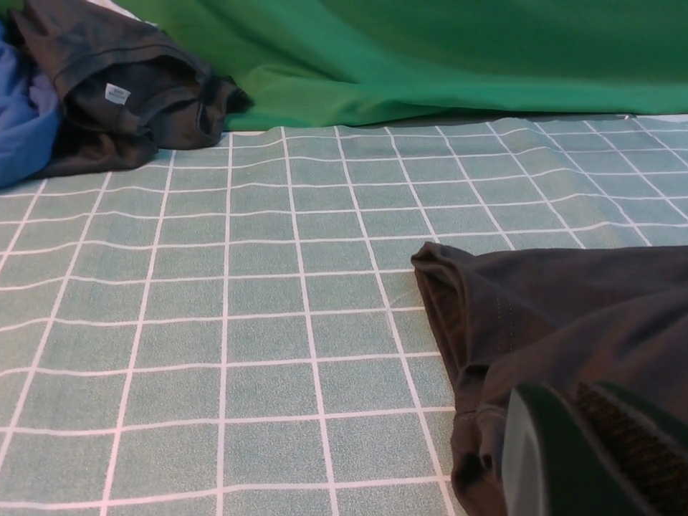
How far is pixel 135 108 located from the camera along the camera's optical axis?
53.6 centimetres

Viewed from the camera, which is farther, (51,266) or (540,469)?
(51,266)

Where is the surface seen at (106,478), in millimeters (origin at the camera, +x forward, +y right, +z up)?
(279, -104, -97)

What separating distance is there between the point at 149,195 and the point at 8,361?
188mm

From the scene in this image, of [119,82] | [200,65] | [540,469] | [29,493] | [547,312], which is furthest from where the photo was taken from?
[200,65]

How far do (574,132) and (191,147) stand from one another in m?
0.35

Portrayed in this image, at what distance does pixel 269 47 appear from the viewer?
0.62 m

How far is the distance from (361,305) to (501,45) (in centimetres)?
36.9

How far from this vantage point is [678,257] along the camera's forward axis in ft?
1.38

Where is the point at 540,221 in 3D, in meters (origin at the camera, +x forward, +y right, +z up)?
(0.476, 0.142, 0.027)

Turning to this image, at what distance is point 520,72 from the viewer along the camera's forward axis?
0.65 meters

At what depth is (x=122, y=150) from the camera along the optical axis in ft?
1.72

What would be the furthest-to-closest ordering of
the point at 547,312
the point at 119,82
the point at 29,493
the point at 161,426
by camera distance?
the point at 119,82 > the point at 547,312 > the point at 161,426 > the point at 29,493

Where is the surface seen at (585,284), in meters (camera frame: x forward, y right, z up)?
(0.392, 0.143, -0.016)

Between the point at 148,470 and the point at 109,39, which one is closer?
the point at 148,470

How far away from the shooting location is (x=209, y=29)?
61.6 cm

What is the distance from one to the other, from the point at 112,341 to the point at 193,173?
0.680 ft

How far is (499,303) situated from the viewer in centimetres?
35.1

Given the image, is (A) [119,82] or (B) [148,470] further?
(A) [119,82]

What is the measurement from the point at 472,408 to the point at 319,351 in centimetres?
8.8

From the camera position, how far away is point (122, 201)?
48.0 cm

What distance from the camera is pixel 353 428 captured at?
0.31 metres
